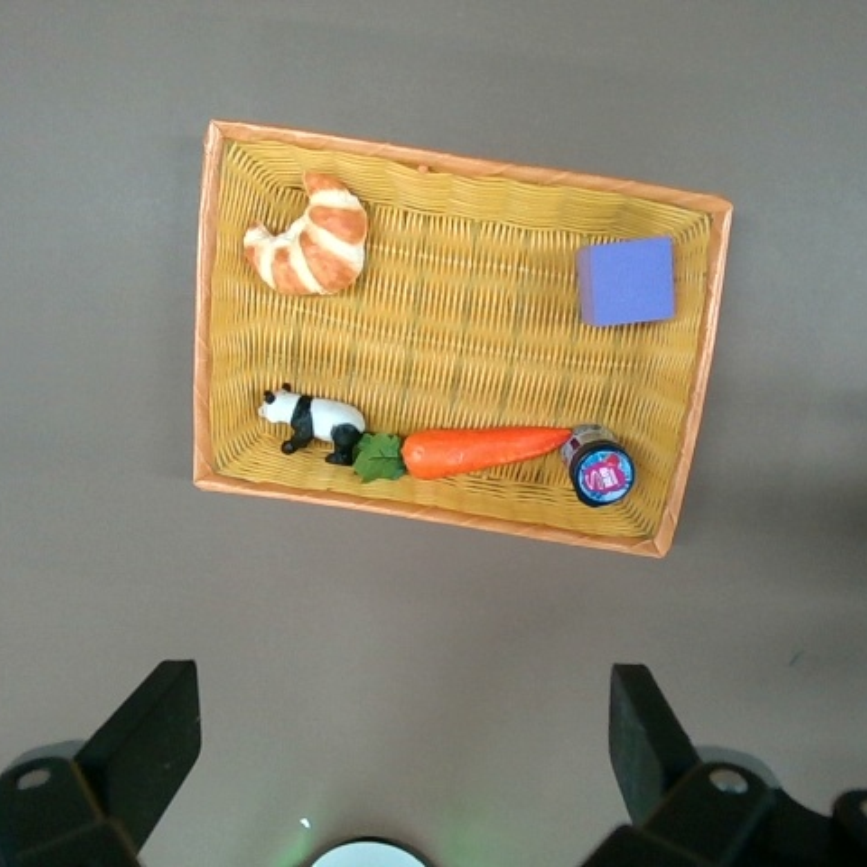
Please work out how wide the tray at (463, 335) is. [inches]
About 10.9 in.
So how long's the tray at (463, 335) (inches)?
About 15.6 in.
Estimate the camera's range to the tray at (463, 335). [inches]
About 23.6 in.
